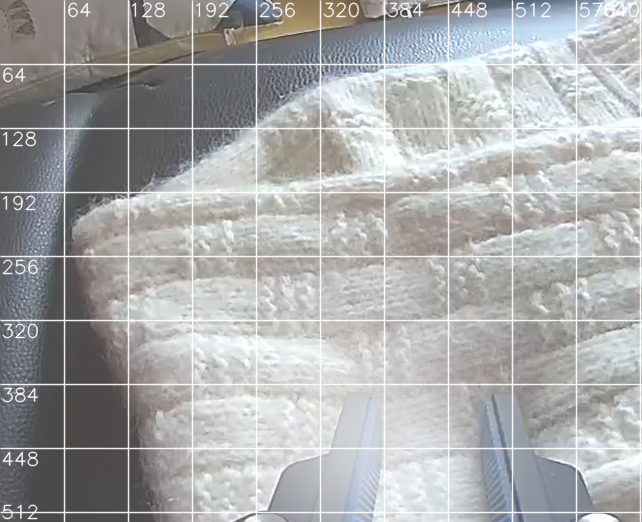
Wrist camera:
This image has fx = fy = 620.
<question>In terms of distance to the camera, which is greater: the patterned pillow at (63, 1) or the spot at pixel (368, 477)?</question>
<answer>The patterned pillow at (63, 1)</answer>
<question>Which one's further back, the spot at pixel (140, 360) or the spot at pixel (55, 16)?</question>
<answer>The spot at pixel (55, 16)</answer>
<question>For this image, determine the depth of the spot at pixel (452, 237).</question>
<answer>Around 5.5 in</answer>
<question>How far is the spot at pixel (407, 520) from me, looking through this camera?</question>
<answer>Around 4.1 in</answer>
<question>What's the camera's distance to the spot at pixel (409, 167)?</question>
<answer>Around 6.0 in</answer>
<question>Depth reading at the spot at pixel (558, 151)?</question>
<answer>Around 5.8 in</answer>
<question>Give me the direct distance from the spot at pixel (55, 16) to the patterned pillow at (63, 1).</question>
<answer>Around 0.7 in</answer>
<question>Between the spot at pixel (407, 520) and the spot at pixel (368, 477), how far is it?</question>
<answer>Around 0.5 in</answer>
